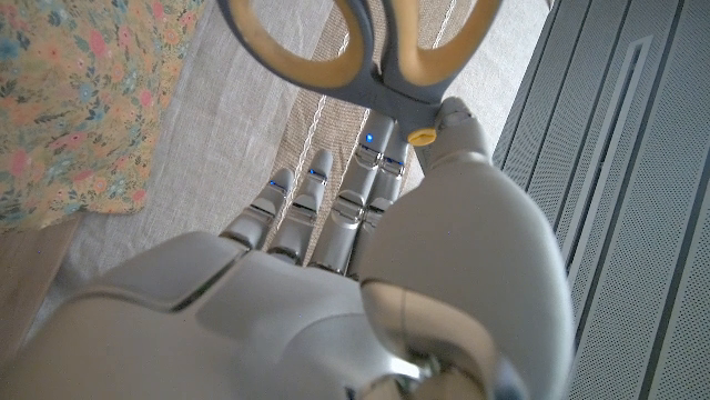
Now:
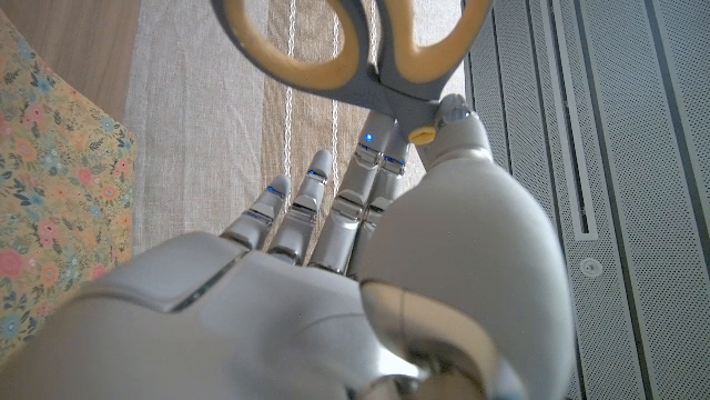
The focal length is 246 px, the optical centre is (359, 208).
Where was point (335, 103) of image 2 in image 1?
hidden
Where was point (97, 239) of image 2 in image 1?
[152, 69]
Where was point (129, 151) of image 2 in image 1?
[197, 8]
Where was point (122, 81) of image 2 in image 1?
out of view
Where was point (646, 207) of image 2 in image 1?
[625, 286]
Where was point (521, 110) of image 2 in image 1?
[558, 152]
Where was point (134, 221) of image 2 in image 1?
[180, 75]
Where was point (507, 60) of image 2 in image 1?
[567, 98]
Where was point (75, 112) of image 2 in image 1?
out of view
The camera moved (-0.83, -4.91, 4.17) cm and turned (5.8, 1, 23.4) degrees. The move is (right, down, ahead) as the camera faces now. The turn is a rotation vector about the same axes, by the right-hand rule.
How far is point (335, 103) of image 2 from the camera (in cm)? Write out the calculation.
In image 1: hidden, so can't triangulate
Depth by eye ≈ 59.3 cm
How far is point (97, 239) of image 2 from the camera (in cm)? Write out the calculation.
In image 1: (152, 69)
Lens distortion: small, but non-square pixels can throw off triangulation
Depth by eye ≈ 30.4 cm
